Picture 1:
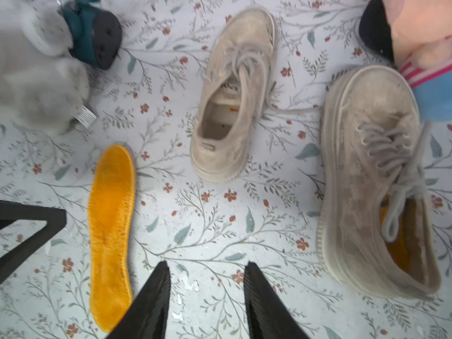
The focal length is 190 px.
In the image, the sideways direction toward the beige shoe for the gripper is right.
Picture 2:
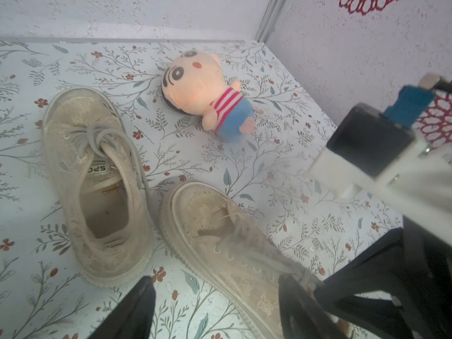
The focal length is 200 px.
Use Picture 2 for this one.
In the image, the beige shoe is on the left.
